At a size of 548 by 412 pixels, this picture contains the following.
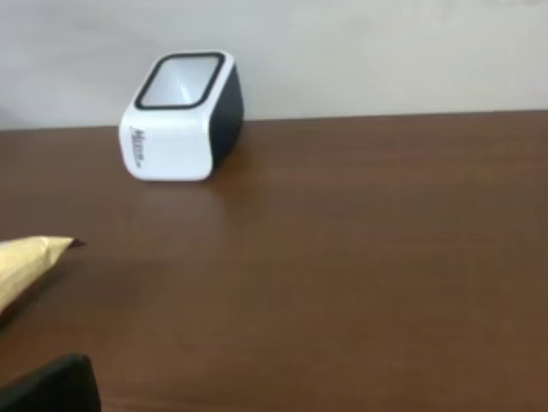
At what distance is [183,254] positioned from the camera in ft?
1.499

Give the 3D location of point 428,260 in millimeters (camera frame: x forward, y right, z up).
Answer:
(396, 109, -38)

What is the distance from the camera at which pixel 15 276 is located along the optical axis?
1.271 feet

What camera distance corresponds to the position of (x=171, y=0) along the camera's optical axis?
620 millimetres

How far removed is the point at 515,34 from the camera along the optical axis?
1.766ft

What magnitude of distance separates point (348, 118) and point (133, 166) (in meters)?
0.227

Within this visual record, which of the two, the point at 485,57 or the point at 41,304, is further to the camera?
the point at 485,57

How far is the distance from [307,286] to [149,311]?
0.105 m

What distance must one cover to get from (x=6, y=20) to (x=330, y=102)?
37.3cm

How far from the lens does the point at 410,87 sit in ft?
1.966

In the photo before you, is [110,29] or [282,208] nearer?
[282,208]

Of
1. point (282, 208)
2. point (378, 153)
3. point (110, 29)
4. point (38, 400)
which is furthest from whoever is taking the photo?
point (110, 29)

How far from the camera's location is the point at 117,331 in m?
0.396

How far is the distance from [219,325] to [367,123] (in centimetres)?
31.4

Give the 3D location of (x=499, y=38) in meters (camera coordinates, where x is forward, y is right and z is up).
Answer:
(0.545, 0.227, 0.169)

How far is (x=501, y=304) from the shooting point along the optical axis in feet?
1.131

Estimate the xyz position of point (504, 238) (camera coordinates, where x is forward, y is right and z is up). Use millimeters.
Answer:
(399, 168, -24)

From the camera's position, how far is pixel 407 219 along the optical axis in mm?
442

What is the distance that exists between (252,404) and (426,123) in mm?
371

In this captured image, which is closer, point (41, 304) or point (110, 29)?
point (41, 304)

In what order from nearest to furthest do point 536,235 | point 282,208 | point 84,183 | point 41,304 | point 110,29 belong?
1. point 536,235
2. point 41,304
3. point 282,208
4. point 84,183
5. point 110,29

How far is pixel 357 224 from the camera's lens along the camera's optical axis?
45.0 cm

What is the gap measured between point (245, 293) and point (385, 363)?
11.5 cm
